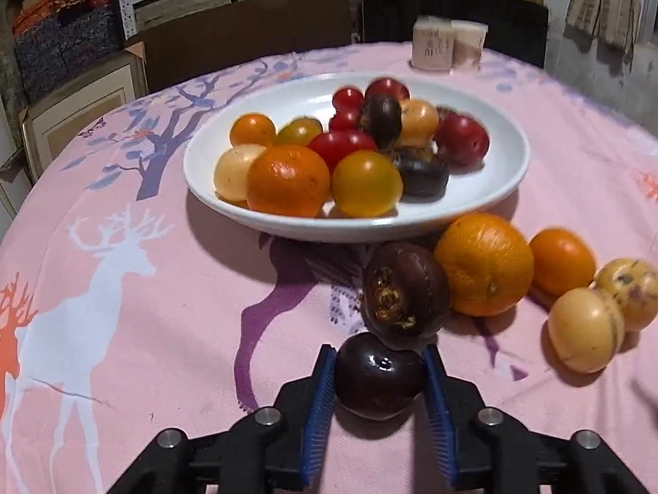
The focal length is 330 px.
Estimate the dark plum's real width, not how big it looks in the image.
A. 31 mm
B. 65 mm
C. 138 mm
A

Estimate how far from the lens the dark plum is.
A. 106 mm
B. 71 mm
A

